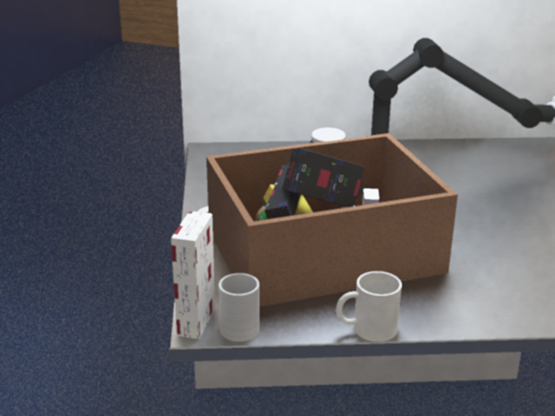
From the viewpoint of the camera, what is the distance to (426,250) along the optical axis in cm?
160.3

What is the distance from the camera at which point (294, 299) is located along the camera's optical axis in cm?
155.8

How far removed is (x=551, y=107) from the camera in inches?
81.57

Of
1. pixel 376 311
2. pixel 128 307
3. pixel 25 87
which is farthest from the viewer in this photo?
pixel 25 87

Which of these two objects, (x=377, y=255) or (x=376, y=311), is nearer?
(x=376, y=311)

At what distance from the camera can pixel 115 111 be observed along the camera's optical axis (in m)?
4.554

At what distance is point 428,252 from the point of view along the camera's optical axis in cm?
160.8

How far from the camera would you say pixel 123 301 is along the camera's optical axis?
2974 mm

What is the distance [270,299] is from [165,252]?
1.775 metres

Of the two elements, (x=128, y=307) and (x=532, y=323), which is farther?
(x=128, y=307)

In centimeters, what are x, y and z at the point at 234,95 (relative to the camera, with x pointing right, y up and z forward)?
(-10.7, 28.1, 213.8)

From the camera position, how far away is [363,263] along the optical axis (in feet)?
5.153

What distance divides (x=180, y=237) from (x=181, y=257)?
0.118 feet

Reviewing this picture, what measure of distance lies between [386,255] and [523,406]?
1.173m

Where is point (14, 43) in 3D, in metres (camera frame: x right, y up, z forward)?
(-1.413, 0.883, 4.589)

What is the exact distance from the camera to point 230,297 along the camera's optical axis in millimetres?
1411

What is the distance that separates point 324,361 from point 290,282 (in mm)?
1065
